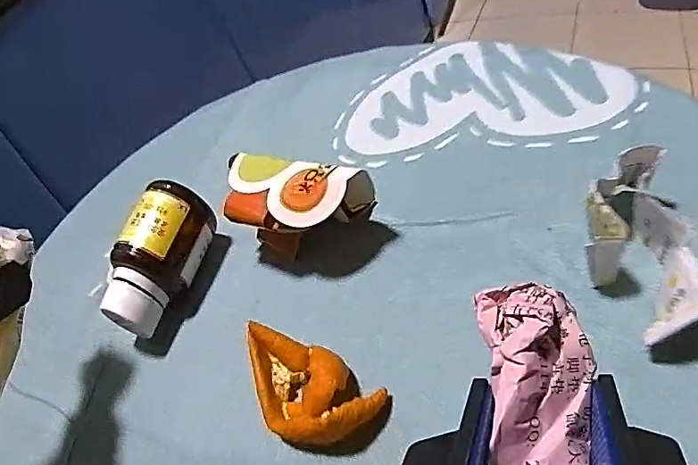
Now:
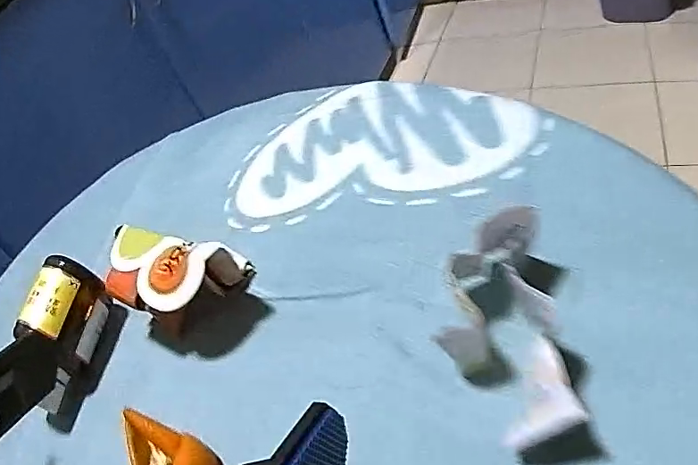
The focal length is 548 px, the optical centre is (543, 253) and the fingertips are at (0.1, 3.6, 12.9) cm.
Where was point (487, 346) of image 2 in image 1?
[616, 264]
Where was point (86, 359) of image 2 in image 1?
[188, 282]
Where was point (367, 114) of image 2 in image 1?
[472, 69]
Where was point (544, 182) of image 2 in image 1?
[648, 134]
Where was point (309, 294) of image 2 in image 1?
[437, 220]
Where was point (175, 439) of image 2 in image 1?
[303, 352]
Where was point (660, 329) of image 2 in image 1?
out of view
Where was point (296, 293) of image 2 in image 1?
[424, 219]
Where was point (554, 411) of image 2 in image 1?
[697, 308]
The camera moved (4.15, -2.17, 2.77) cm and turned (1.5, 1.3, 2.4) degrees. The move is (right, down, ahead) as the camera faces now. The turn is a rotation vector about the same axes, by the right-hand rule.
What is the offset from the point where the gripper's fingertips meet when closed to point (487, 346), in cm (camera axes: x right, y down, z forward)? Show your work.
Same point in image 1: (616, 264)
Lens distortion: small
With the camera's turn undone = (616, 264) rotated by (-1.5, -1.3, -2.4) degrees = (604, 276)
Disparity in x = 604 − 487 = 117 px
Pixels from centre = 604 − 543 = 61 px
Depth = (focal length × move right − pixels from centre × move ahead) ÷ disparity = (548 × 4.15 − 61 × 2.77) ÷ 117 = (2274.2 − 168.97) ÷ 117 = 2105.23 ÷ 117 = 18.0 cm
Right of the camera = (x − centre x) × depth ÷ focal length = (487 − 543) × 18.0 ÷ 548 = -1.8 cm
Down from the camera = (y − centre y) × depth ÷ focal length = (346 − 253) × 18.0 ÷ 548 = 3.1 cm
Offset = (right, down, depth) − fingertips = (-1.8, 3.1, 18.0) − (0.1, 3.6, 12.9) = (-1.9, -0.5, 5.1) cm
Between the fingers? no
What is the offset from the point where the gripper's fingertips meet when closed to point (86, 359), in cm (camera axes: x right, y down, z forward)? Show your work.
Same point in image 1: (188, 282)
Lens distortion: too large to triangulate
Depth by eye ≈ 18.5 cm
Right of the camera ≈ -21.3 cm
Down from the camera ≈ 4.9 cm
Offset = (right, down, depth) − fingertips = (-21.3, 4.9, 18.5) − (0.1, 3.6, 12.9) = (-21.4, 1.3, 5.6) cm
Between the fingers? no
